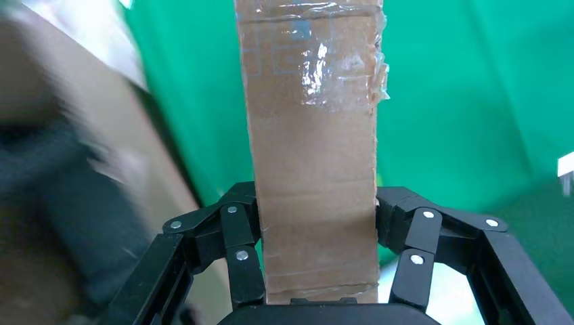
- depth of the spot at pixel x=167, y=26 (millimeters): 465
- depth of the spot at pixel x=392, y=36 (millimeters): 513
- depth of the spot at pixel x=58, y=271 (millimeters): 431
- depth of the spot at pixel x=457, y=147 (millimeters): 549
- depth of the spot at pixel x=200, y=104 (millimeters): 478
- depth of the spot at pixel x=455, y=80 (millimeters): 538
